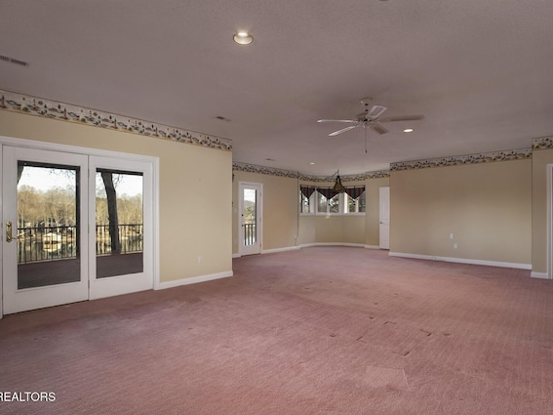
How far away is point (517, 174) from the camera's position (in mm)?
6718

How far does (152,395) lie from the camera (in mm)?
2089

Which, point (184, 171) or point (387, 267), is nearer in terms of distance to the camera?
point (184, 171)

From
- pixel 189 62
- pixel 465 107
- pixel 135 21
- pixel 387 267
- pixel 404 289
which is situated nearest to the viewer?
pixel 135 21

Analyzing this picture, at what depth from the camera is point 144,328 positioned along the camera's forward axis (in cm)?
327

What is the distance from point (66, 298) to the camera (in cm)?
409

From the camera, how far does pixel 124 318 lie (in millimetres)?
3568

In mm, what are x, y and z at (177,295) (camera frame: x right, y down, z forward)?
(-1445, 1287, 4555)

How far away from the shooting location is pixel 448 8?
6.89 feet

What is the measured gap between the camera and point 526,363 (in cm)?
250

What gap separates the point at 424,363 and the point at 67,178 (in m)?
4.63

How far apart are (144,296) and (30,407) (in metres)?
2.55

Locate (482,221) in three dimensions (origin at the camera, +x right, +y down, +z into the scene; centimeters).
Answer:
(480, 32, 717)

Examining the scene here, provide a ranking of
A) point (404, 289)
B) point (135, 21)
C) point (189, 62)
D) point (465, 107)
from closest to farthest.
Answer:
point (135, 21) → point (189, 62) → point (465, 107) → point (404, 289)

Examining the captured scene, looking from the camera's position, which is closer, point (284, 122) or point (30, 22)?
point (30, 22)

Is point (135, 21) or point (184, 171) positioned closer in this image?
point (135, 21)

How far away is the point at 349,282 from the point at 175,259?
299cm

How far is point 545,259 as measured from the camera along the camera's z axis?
5.69 meters

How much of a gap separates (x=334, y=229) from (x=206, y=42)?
30.6 feet

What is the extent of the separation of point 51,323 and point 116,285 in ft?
3.74

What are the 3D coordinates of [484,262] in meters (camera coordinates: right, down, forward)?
(4.84, 1.27, 7.16)

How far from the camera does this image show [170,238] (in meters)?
5.08

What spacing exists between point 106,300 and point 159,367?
91.8 inches
